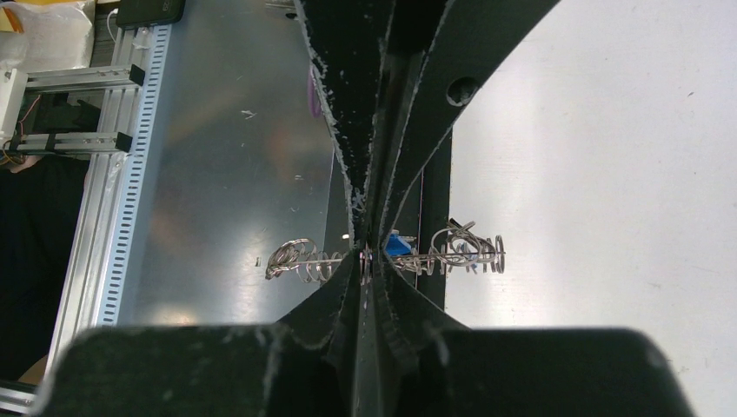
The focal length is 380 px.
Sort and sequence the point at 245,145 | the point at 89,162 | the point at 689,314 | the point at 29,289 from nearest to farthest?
the point at 689,314 → the point at 245,145 → the point at 89,162 → the point at 29,289

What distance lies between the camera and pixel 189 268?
57.4 centimetres

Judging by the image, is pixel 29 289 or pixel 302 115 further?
pixel 29 289

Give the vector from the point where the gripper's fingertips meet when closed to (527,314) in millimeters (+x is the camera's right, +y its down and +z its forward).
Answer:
(188, 103, 290)

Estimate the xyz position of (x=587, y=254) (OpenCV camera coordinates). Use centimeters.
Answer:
(25.5, 5.1, 43.4)

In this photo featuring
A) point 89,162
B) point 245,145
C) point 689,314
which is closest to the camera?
point 689,314

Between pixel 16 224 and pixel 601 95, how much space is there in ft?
3.537

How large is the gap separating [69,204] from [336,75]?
897 mm

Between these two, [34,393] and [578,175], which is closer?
[578,175]

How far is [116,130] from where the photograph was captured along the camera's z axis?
26.02 inches

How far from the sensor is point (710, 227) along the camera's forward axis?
0.407 metres

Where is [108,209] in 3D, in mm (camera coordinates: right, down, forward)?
(-448, -3, 637)

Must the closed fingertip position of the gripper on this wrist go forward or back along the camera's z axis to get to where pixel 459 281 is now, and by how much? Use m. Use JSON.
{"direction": "forward", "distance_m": 0.318}

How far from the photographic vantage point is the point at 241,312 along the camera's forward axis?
53.7 cm

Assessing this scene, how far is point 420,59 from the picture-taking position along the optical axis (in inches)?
3.50

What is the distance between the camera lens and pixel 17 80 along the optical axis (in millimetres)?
706

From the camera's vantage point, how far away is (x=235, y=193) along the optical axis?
0.575m

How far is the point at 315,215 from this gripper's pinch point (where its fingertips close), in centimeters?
39.0

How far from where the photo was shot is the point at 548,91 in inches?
18.92

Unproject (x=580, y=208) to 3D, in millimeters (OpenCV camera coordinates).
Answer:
(253, -4, 445)

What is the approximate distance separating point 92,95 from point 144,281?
38.3 centimetres

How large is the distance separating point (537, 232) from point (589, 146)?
0.406 ft

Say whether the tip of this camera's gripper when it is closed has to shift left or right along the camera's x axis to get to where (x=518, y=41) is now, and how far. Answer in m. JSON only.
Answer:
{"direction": "right", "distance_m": 0.034}

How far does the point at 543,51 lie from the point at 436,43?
0.493 meters

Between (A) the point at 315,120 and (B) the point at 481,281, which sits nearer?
(B) the point at 481,281

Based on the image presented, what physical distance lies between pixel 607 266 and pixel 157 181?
666 millimetres

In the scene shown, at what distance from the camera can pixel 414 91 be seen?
0.096 metres
